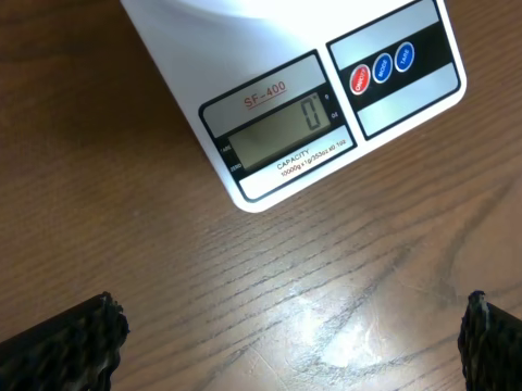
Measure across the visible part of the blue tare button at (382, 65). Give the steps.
Real size ≈ 1.5 cm
Endpoints: (382, 54), (382, 83)
Size in pixels = 83 - 54 = 29 px
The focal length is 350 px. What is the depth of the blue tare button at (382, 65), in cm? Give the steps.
Distance = focal length · real size / size in pixels = 350 · 1.5 / 29 = 18.1 cm
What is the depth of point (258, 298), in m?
0.206
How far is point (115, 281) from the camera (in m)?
0.189
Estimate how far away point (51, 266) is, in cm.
18.3
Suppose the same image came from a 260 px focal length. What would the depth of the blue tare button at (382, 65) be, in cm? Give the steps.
Distance = focal length · real size / size in pixels = 260 · 1.5 / 29 = 13.4 cm
